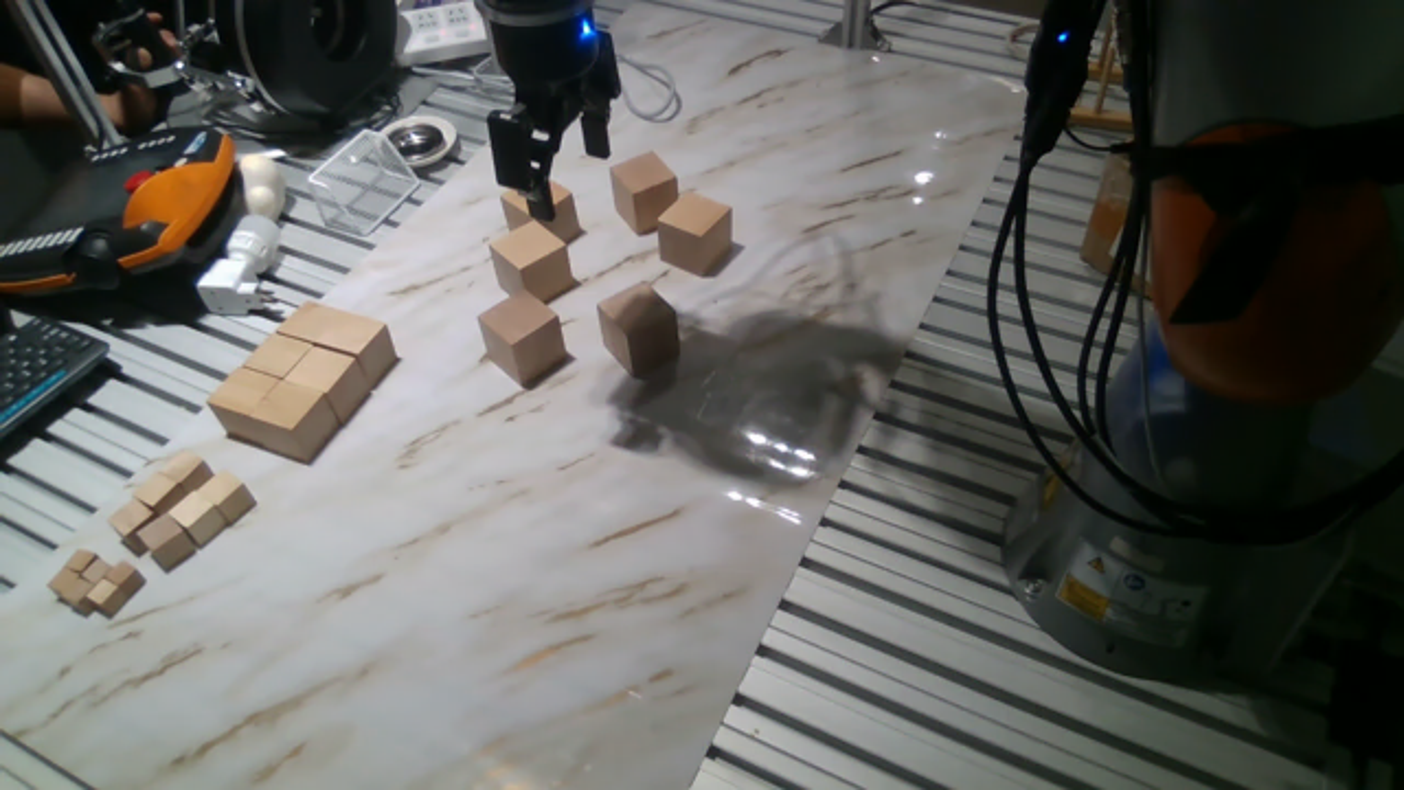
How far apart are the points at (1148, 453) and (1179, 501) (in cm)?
3.6
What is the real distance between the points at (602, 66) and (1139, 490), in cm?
51.8
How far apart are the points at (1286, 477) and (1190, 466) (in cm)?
6.0
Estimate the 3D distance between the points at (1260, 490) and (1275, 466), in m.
0.018
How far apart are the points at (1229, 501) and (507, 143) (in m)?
0.555
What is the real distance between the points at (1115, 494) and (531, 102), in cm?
50.0
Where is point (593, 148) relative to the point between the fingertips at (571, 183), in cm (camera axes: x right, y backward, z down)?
1.6, -2.1, -3.4
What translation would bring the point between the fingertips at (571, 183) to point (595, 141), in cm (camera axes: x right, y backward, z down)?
1.9, -1.4, -3.8
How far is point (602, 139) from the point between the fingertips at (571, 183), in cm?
4.7
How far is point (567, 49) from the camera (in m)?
0.718
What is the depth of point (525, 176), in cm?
75.5
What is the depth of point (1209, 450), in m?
0.657
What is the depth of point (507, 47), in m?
0.720
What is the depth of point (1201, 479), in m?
0.657
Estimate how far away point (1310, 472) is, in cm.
66.0
